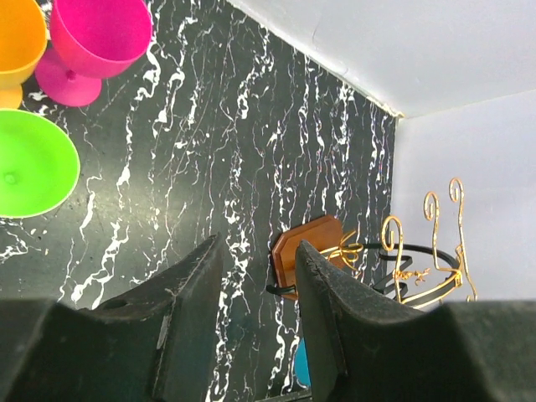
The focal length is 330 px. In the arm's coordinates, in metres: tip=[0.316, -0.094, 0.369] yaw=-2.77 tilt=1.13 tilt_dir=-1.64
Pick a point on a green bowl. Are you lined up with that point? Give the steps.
Green bowl: at (39, 161)
Going straight down, the gripper lands at: (75, 236)
Error right in the image ≈ -0.055 m
Error up in the image ≈ 0.070 m
Image right, in the arm's axes = (cos(yaw), sin(yaw)) = (cos(-2.77), sin(-2.77)) = (-0.932, -0.363)
Image up, in the arm's axes = (-sin(yaw), cos(yaw)) = (0.363, -0.932)
Move = error right × image right + error up × image up = -0.055 × (-0.932, -0.363) + 0.070 × (0.363, -0.932) = (0.077, -0.045) m
New position = tip + move = (0.316, -0.094) + (0.077, -0.045) = (0.393, -0.139) m
Distance to move = √(0.077² + (-0.045)²) = 0.089 m
Lined up (within 0.02 m)? 0.089 ≥ 0.02, so no
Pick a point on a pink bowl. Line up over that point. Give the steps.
Pink bowl: at (99, 37)
Going straight down, the gripper lands at: (75, 236)
Error right in the image ≈ -0.010 m (measured in the arm's xy plane; from this camera angle, the point appears right of the landing spot)
Error up in the image ≈ 0.212 m
Image right, in the arm's axes = (cos(yaw), sin(yaw)) = (cos(-2.77), sin(-2.77)) = (-0.932, -0.363)
Image up, in the arm's axes = (-sin(yaw), cos(yaw)) = (0.363, -0.932)
Move = error right × image right + error up × image up = -0.010 × (-0.932, -0.363) + 0.212 × (0.363, -0.932) = (0.086, -0.194) m
New position = tip + move = (0.316, -0.094) + (0.086, -0.194) = (0.402, -0.288) m
Distance to move = √(0.086² + (-0.194)²) = 0.212 m
Lined up already (within 0.02 m)? 0.212 ≥ 0.02, so no
